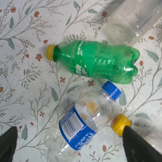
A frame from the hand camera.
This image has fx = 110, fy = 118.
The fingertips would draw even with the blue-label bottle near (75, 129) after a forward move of 4.9 cm.
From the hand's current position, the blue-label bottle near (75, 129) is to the right.
